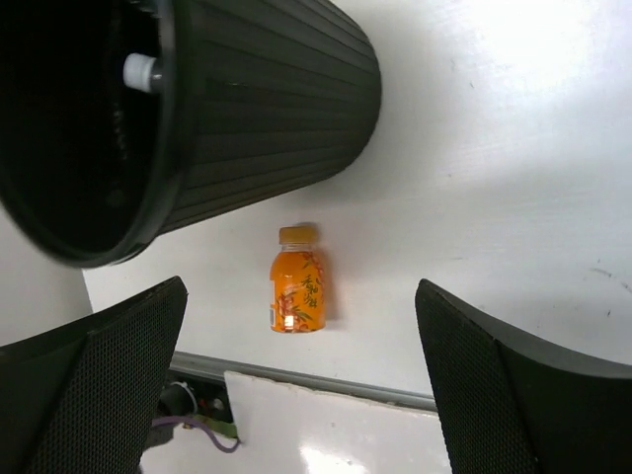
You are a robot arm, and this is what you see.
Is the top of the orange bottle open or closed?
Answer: The top of the orange bottle is closed with a cap.
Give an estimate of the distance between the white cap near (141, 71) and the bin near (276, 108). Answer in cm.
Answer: 20 cm
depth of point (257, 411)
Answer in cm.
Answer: 59 cm
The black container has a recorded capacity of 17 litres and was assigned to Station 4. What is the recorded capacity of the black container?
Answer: 17 litres.
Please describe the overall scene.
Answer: A small orange bottle lies on a white surface between two dark gripper fingers. A large black ribbed container occupies the upper left, with a white object visible inside it. Below the edge of the white surface, some cables can be seen at the lower left.
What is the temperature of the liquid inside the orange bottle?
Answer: The temperature of the liquid cannot be determined from the photo.
